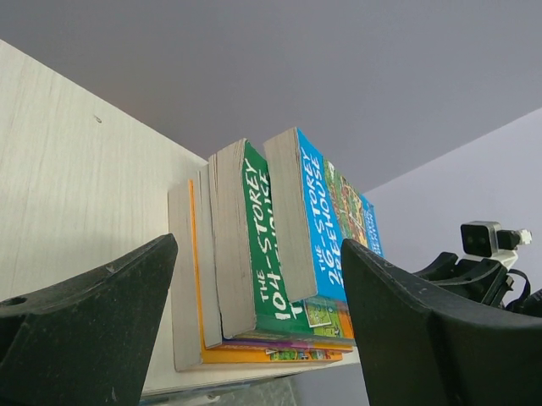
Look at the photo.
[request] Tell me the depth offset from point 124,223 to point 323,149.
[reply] 52.4 cm
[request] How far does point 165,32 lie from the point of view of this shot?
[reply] 41.3 cm
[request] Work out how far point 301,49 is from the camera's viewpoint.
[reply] 49.0 cm
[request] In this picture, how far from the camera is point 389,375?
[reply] 8.9 cm
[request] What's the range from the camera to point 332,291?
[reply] 22.8 cm
